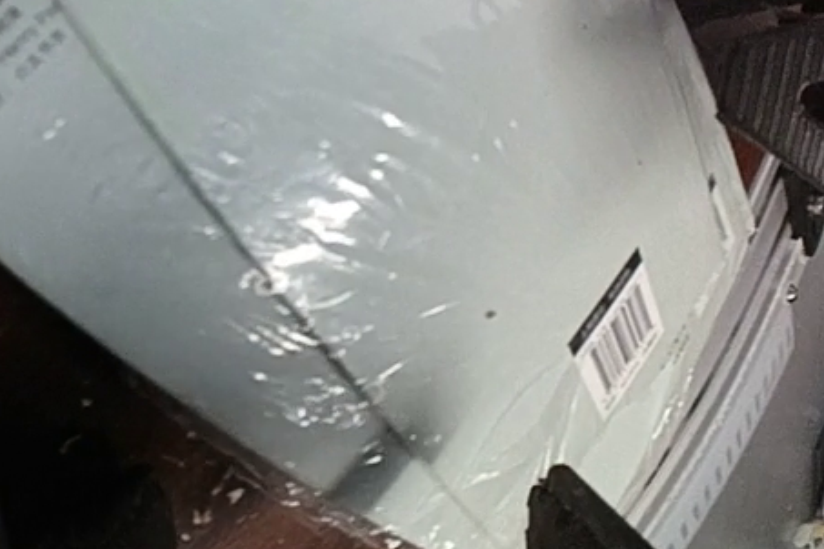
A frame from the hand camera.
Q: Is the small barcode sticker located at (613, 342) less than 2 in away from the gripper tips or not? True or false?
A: False
